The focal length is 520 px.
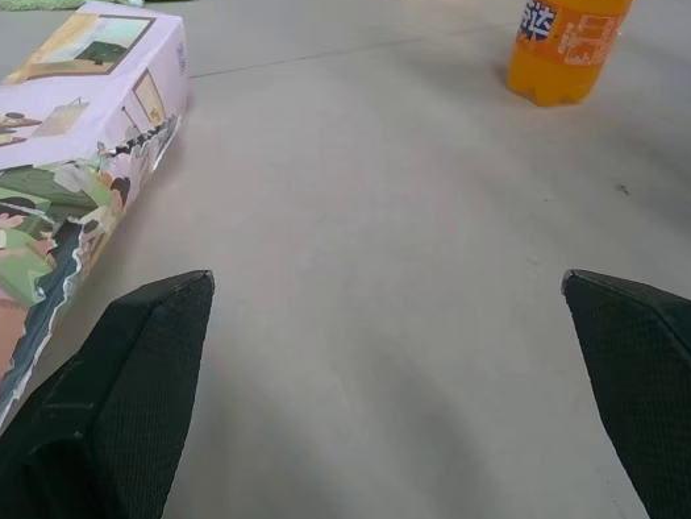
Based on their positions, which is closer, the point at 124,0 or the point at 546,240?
the point at 546,240

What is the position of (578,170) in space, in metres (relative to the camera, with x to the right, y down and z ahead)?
(0.124, -0.047, 0.276)

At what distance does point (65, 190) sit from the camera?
163mm

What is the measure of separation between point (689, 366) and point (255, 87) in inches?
11.26

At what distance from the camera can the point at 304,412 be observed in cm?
15.9

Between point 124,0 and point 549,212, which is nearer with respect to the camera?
point 549,212

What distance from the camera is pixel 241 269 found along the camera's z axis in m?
0.20

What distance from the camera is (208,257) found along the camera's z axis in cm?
20.5

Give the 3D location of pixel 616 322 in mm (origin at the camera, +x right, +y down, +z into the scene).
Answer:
(44, 10, 85)

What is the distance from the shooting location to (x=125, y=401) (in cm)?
6.4

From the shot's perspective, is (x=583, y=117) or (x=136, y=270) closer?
(x=136, y=270)

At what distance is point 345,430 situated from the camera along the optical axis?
6.15 inches

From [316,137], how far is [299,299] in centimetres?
11.6

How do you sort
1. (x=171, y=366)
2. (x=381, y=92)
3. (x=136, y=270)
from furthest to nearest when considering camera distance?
(x=381, y=92), (x=136, y=270), (x=171, y=366)

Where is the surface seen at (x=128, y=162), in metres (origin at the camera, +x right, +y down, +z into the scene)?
(-0.083, -0.037, 0.197)

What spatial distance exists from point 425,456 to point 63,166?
0.15 m

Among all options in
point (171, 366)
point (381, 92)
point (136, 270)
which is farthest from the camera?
point (381, 92)

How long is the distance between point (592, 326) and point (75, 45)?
24.4 cm

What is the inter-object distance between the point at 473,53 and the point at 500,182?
6.26 inches

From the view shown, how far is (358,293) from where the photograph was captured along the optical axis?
19.8cm

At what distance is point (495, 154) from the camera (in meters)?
0.28

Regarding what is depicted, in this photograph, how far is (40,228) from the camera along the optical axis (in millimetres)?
147

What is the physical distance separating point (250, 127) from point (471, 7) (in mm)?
267
